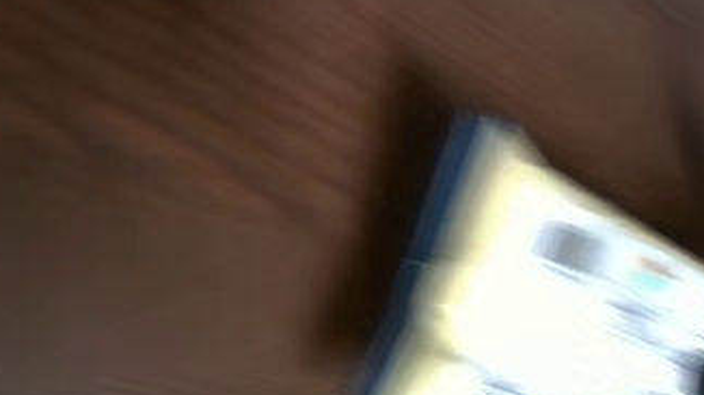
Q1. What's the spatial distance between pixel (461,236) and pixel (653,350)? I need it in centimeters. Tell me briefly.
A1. Estimated: 11 cm.

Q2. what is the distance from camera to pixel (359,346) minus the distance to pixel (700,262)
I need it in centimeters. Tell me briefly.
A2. Close to -14 cm.

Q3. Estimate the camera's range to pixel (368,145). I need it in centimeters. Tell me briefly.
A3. Somewhere near 32 cm.

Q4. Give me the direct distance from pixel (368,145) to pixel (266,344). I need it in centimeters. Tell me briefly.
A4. approx 10 cm

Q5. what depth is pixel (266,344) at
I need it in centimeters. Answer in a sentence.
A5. Pixel (266,344) sits about 29 cm away.

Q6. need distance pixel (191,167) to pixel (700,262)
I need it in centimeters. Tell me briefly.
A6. Roughly 33 cm in a straight line.

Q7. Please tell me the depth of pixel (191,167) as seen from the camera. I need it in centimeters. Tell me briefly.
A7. Close to 28 cm.

